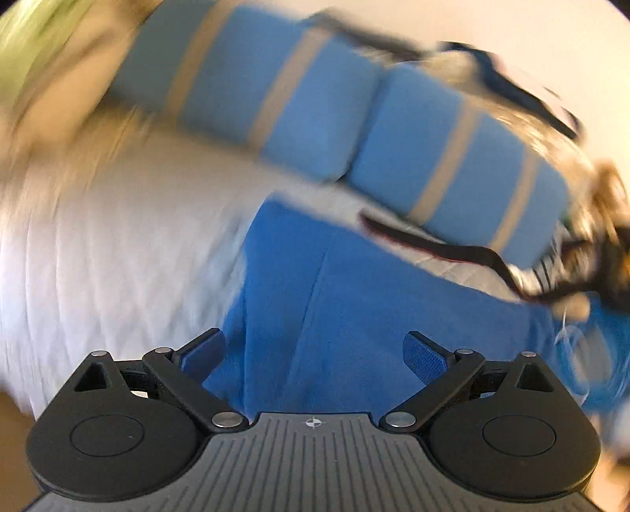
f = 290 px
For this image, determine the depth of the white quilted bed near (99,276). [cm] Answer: Approximately 23.4 centimeters.
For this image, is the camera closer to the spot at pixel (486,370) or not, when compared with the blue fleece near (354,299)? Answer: yes
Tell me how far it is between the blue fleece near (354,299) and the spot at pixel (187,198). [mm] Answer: roughly 267 millimeters
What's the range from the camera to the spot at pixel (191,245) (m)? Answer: It's 0.321 meters away.
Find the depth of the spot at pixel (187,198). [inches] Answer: Maybe 14.9 inches.
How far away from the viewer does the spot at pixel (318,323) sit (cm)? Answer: 27.3 centimeters, roughly.
